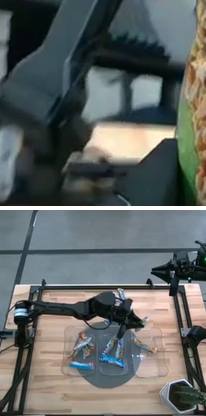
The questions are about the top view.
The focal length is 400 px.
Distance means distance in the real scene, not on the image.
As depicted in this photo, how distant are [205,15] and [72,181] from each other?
45.3 cm

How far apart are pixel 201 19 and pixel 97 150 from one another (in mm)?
496

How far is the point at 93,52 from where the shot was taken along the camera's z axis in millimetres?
427

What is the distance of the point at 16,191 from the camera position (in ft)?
1.559

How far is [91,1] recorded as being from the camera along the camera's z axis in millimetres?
399

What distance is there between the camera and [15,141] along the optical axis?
501mm

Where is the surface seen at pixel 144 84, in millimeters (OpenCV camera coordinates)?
(171, -73, 1615)

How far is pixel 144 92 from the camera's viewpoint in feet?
5.258

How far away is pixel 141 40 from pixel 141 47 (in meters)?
0.015

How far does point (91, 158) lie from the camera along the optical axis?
0.547 meters

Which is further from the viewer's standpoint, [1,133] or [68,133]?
[1,133]

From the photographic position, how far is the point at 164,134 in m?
0.653

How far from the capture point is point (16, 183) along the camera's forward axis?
0.474 metres

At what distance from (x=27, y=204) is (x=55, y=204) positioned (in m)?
0.030

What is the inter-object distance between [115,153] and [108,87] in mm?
971

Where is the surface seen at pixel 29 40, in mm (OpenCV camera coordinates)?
(-130, -114, 754)

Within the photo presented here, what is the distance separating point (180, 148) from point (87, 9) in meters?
0.331

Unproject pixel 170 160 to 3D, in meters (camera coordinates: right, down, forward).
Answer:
(0.015, 0.013, 0.090)

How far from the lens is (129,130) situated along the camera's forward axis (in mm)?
640
